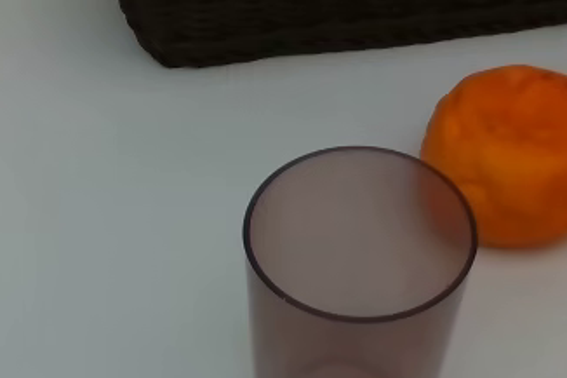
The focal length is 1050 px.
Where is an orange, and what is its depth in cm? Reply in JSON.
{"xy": [520, 135], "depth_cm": 41.7}
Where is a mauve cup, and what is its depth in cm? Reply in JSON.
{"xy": [362, 239], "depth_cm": 37.7}
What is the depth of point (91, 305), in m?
0.442
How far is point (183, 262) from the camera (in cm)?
45.1
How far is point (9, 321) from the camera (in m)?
0.440
